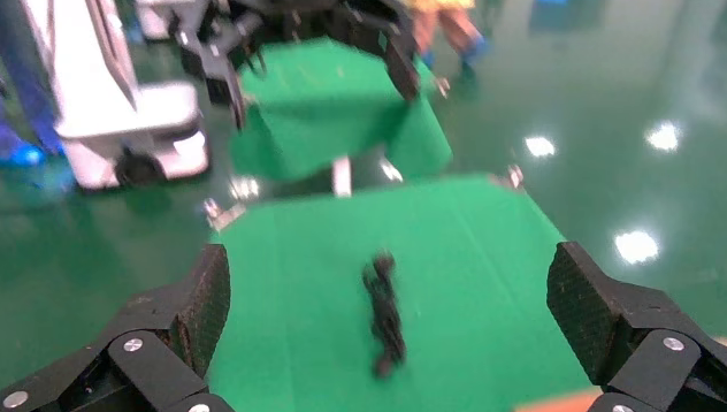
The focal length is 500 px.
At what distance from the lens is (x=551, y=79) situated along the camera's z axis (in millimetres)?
2484

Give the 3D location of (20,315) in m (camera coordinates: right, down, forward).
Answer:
(-1.023, 0.327, 1.459)

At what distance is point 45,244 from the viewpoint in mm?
1725

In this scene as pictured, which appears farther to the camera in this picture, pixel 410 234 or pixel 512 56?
pixel 512 56

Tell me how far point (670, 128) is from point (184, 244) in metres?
1.99

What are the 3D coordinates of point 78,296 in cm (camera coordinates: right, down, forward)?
(-88.3, 28.0, 152.7)

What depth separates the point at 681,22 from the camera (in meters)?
3.10

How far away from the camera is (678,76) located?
8.287 ft

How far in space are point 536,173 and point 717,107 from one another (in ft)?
3.54

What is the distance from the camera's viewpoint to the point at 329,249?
2.622 ft

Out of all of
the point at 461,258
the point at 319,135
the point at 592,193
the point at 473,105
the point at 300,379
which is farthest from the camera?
the point at 473,105

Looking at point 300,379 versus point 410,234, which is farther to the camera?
point 410,234

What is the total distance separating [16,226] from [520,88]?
2200 mm

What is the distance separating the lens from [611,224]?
1.62 m

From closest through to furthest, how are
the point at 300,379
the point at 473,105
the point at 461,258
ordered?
the point at 300,379, the point at 461,258, the point at 473,105

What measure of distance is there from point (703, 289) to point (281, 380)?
1314mm

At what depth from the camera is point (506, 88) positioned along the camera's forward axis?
242.8 cm

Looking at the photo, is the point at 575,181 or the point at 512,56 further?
the point at 512,56

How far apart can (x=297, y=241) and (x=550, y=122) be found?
166.6cm

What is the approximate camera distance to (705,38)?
9.573 ft

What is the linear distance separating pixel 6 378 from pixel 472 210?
1.29 metres

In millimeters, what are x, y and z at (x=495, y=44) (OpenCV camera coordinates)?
(738, -903, 2865)

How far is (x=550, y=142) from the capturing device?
2.03 m
